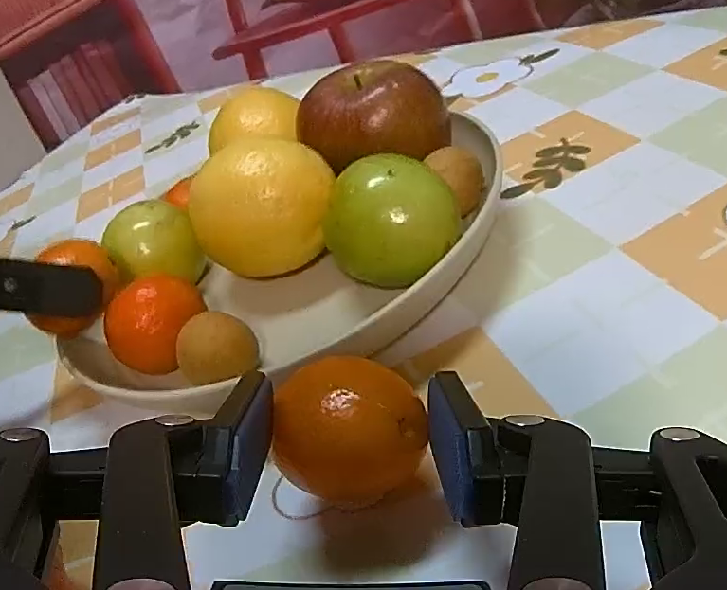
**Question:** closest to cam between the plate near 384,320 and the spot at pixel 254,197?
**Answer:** the plate near 384,320

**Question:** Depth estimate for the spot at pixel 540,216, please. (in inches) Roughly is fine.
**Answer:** about 10 in

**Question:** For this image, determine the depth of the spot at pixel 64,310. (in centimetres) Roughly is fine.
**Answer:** about 23 cm

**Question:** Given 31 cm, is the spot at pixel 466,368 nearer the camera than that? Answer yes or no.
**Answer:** yes

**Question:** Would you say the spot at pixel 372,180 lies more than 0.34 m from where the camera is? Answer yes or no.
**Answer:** no

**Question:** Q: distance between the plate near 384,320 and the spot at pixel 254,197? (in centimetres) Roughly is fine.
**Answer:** about 8 cm

